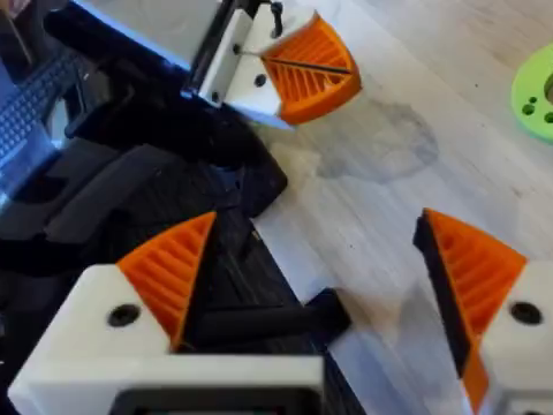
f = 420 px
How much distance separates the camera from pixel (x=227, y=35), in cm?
about 31.3 cm
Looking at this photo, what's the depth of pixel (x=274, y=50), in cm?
about 30.7 cm
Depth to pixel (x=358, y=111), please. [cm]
about 46.2 cm
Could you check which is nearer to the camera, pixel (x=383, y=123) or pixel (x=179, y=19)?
pixel (x=179, y=19)
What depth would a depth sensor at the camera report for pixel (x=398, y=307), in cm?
about 40.0 cm
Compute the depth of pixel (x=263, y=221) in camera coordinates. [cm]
about 51.5 cm
